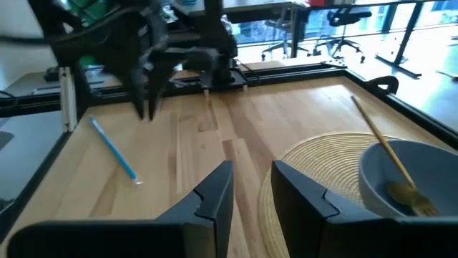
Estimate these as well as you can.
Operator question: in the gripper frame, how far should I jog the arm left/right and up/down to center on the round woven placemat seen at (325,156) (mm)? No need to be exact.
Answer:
154 millimeters to the right, 134 millimeters down
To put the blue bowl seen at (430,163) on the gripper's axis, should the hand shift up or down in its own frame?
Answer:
down
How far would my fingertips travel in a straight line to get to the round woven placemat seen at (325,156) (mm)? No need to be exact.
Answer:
344 millimeters
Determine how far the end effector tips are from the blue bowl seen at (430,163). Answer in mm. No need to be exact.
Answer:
342 millimeters
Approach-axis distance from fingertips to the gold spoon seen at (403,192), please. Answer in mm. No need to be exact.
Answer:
172 millimeters
